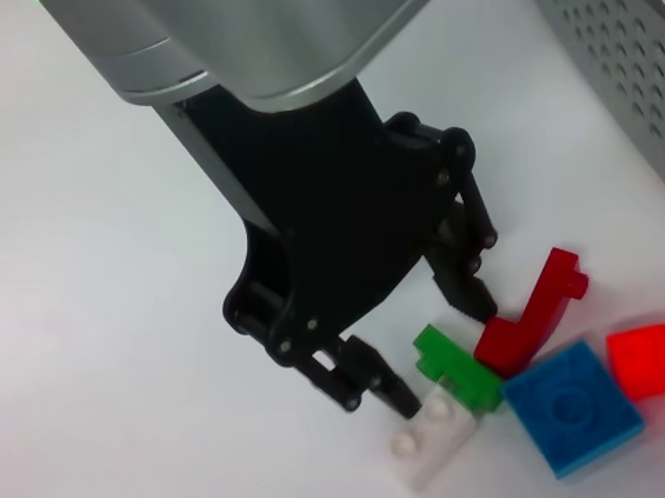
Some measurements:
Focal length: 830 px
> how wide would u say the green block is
1.4 cm
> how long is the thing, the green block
3.4 cm
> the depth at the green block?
28.0 cm
